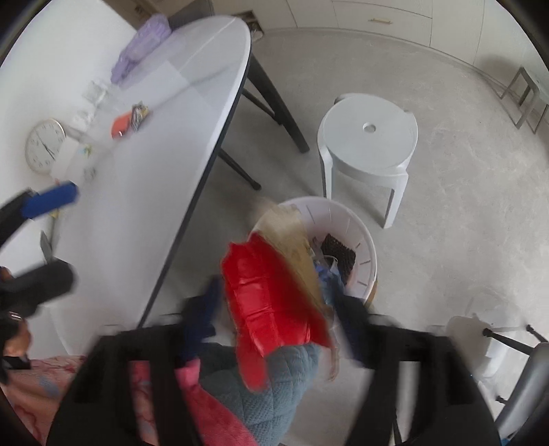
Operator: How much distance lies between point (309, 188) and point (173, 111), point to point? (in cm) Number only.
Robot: 78.1
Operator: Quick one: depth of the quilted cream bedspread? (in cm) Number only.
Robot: Quilted cream bedspread not visible.
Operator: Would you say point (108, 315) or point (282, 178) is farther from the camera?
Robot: point (282, 178)
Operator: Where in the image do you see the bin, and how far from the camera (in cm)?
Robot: (363, 240), 37.7 cm
